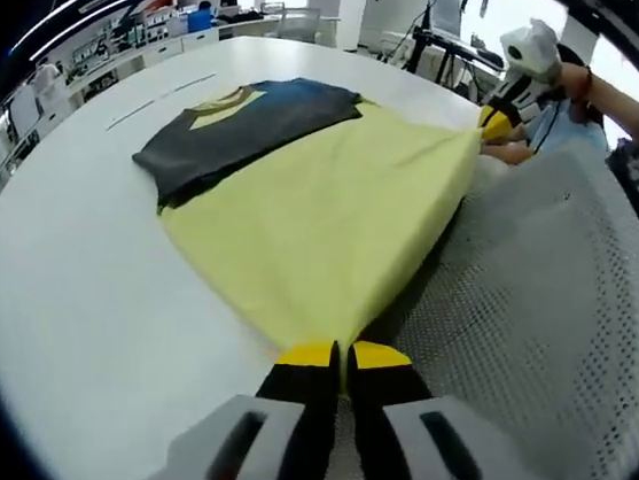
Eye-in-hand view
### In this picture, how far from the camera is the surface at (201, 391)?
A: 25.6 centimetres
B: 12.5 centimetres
B

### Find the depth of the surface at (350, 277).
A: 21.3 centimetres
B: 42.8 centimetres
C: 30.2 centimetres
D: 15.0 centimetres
D

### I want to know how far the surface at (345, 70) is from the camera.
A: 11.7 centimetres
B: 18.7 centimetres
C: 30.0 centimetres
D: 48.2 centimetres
D

